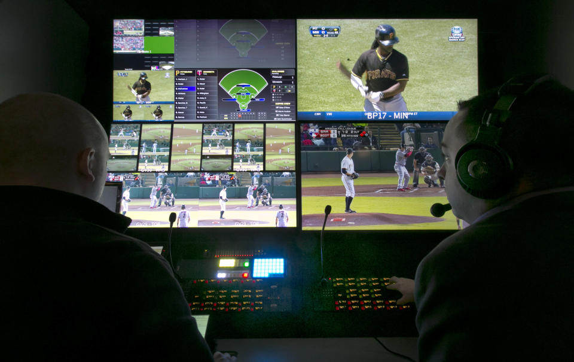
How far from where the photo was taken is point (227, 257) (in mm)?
1659

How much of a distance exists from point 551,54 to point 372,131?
3.13ft

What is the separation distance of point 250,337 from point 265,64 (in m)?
1.39

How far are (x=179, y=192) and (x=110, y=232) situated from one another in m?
1.08

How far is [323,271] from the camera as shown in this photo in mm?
1717

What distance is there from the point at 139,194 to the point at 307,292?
1021mm

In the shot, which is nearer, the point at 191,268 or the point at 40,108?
the point at 40,108

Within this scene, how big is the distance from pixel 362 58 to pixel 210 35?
2.82 ft

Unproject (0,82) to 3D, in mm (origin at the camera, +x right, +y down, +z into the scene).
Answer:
(-1190, -410, 1440)

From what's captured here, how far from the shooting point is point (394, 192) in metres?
1.87

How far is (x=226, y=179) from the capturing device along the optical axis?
1869mm

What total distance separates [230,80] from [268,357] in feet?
4.57

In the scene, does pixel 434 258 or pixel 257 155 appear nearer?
pixel 434 258

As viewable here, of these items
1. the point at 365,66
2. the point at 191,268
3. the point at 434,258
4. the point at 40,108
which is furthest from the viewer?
the point at 365,66

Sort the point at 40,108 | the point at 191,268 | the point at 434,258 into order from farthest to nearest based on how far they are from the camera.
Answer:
1. the point at 191,268
2. the point at 40,108
3. the point at 434,258

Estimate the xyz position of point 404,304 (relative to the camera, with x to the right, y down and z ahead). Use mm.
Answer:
(492, 518, 1453)

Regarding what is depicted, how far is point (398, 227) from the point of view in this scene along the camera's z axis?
6.05 feet

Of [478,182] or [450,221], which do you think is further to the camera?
[450,221]

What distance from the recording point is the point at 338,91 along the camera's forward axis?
1.94 meters

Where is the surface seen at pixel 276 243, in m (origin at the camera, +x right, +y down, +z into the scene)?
(-0.06, 0.33, 1.84)

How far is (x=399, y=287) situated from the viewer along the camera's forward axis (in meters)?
1.49

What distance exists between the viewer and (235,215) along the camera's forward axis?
6.02 ft

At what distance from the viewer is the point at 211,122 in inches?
75.7
